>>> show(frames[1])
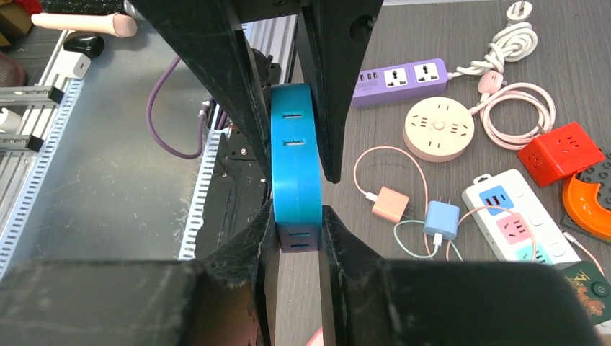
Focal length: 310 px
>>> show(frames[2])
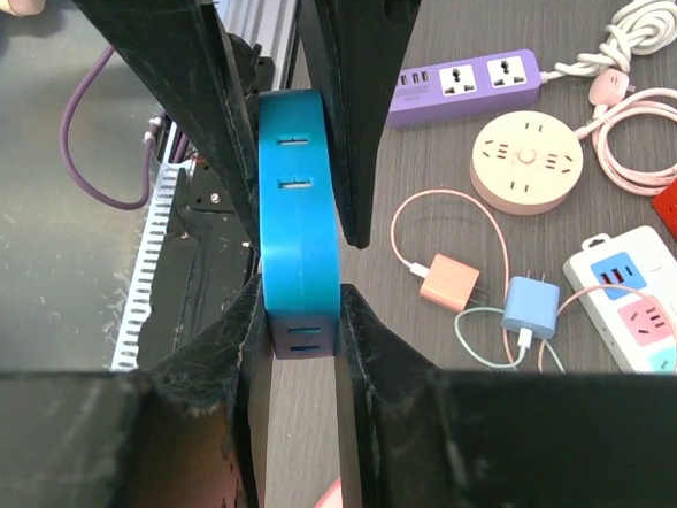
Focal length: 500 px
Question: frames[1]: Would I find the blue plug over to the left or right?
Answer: Right.

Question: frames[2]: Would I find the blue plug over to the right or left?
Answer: Right.

